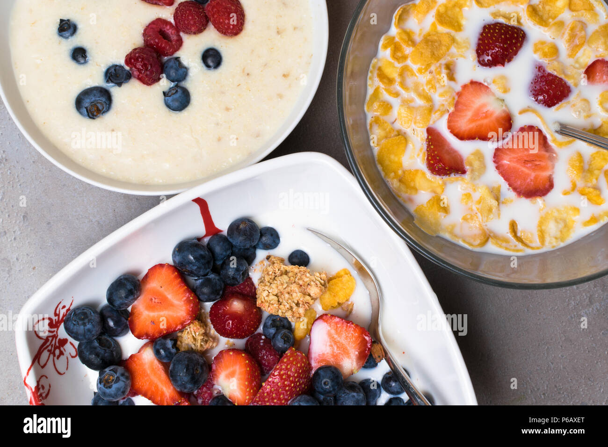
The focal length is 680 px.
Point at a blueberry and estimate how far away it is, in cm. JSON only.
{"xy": [99, 353], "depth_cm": 25.2}
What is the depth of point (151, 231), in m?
0.255
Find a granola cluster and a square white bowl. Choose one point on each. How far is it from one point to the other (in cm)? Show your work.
Granola cluster: pixel (289, 289), depth ≈ 25.1 cm
Square white bowl: pixel (224, 207), depth ≈ 25.8 cm
Gap in the image plane ≈ 3.9 cm
Depth gap = 25.8 - 25.1 = 0.7 cm
Distance = √(gap in the image plane² + depth gap²) = √(3.9² + 0.7²) = 4.0 cm
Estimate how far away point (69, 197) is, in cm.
27.6
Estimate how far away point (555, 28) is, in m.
0.227
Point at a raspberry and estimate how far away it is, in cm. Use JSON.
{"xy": [263, 351], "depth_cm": 25.6}
